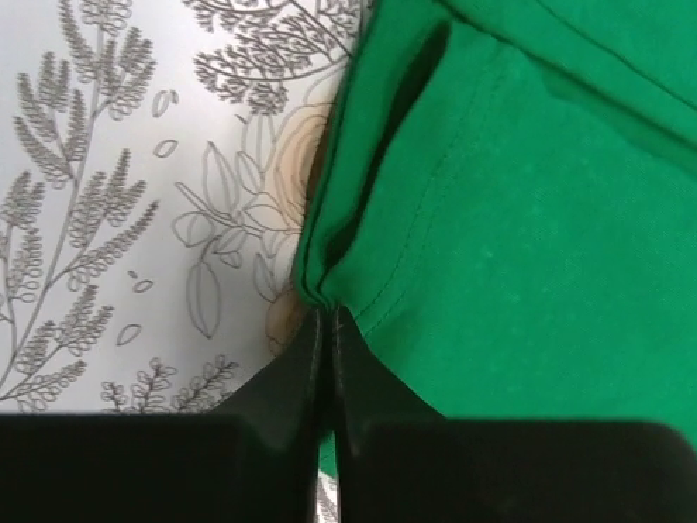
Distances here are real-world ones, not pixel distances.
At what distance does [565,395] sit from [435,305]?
61mm

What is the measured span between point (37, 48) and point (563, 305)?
0.16 metres

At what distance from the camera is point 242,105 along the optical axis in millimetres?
133

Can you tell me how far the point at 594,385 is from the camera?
18.4 cm

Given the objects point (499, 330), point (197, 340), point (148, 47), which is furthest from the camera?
point (499, 330)

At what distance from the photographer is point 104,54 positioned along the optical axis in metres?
0.12

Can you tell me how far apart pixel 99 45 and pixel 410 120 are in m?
0.07

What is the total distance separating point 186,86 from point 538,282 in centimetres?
11.2

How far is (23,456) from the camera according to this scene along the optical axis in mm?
32

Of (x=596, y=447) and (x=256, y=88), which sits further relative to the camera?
(x=256, y=88)

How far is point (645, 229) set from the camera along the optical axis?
0.17 metres

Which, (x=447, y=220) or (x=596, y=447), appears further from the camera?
(x=447, y=220)

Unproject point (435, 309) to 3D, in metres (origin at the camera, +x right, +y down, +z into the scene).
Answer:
(0.025, 0.014, 0.158)

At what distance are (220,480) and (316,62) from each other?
0.12 metres

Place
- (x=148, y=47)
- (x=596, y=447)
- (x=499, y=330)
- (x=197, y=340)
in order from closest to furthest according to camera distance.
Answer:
(x=596, y=447) → (x=148, y=47) → (x=197, y=340) → (x=499, y=330)

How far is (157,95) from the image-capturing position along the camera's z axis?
0.413ft

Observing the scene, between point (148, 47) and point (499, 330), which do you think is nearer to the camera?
point (148, 47)

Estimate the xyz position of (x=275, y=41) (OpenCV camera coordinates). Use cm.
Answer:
(-1.8, -5.3, 13.1)

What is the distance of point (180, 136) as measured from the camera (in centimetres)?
13.0

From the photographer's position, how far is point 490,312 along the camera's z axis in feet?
0.54

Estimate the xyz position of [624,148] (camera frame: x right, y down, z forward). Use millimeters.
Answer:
(79, -32, 159)

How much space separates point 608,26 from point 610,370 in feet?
0.35

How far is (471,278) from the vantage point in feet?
0.52
